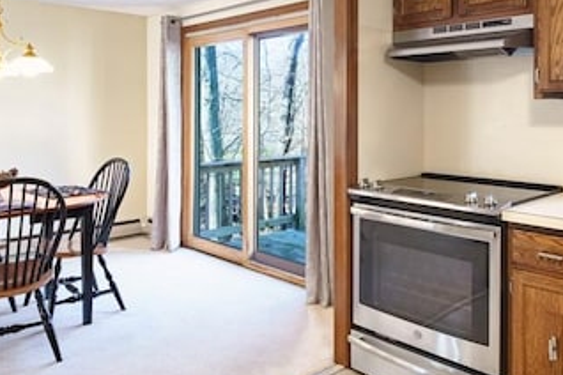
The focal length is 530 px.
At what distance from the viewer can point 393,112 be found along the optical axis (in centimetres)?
312

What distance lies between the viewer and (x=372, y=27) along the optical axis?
2.94 meters

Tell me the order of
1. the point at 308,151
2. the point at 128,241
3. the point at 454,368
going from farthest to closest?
the point at 128,241 → the point at 308,151 → the point at 454,368

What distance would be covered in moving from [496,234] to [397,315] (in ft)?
2.44

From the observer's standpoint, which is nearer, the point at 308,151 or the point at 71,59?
the point at 308,151

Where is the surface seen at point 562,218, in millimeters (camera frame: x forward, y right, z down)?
(2091, 1133, 122)

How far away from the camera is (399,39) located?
297 cm

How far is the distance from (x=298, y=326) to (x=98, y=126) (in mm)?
3228

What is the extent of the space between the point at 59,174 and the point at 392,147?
3.67 metres

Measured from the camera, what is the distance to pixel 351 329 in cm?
301

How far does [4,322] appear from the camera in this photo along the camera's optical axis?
149 inches

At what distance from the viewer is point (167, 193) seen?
5464mm

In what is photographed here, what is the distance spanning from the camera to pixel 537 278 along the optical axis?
7.27ft

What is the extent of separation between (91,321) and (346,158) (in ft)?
6.81

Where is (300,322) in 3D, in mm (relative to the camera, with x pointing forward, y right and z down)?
(3683, 137, 885)

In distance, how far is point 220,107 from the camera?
524cm

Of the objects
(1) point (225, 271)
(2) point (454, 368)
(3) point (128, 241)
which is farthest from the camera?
(3) point (128, 241)

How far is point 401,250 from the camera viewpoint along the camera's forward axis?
2.72 metres

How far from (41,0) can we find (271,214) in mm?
2981

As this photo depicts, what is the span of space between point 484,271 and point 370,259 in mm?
665

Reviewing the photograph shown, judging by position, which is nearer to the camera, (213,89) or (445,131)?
(445,131)

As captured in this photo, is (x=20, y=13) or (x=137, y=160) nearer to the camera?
(x=20, y=13)

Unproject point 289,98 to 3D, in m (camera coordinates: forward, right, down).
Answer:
(4.52, 0.08, -0.78)
